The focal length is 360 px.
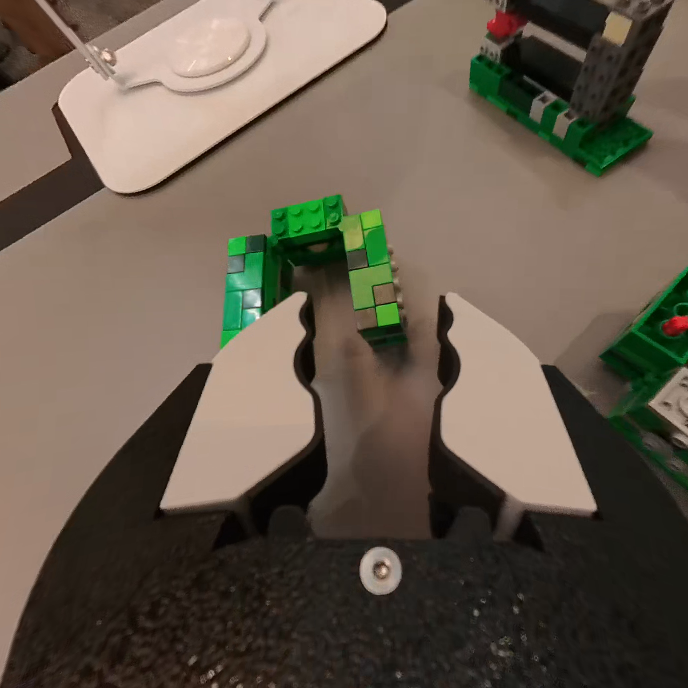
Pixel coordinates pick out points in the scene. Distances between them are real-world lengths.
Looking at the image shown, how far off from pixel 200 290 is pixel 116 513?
0.146m

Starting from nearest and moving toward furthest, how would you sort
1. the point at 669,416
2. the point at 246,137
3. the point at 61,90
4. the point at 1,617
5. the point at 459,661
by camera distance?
1. the point at 459,661
2. the point at 669,416
3. the point at 1,617
4. the point at 246,137
5. the point at 61,90

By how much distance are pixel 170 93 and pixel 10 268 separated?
15.6 centimetres

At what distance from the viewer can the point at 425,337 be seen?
154 millimetres

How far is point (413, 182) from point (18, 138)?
12.30 inches

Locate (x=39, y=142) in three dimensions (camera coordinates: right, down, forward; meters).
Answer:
(-0.225, -0.152, 0.281)

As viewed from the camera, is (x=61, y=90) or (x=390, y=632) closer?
(x=390, y=632)

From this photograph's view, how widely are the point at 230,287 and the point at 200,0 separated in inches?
12.34

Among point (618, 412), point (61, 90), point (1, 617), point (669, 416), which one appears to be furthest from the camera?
point (61, 90)

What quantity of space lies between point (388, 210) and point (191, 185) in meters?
0.127

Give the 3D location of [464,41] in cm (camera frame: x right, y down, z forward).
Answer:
(7.8, -19.5, 21.2)

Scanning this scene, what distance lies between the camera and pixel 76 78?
29.3 cm

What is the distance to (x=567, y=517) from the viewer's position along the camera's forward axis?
0.059 m

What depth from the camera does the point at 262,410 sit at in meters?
0.082

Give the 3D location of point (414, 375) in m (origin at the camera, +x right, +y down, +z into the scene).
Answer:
(0.031, 0.013, 0.150)

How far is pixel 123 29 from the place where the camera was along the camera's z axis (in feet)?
1.030

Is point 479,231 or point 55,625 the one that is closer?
point 55,625

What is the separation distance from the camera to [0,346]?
0.708ft

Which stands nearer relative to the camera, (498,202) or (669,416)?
(669,416)

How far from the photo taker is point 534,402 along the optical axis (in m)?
0.079

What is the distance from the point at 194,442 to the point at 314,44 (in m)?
0.283

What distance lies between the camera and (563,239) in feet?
0.499

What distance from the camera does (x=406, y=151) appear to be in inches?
7.58
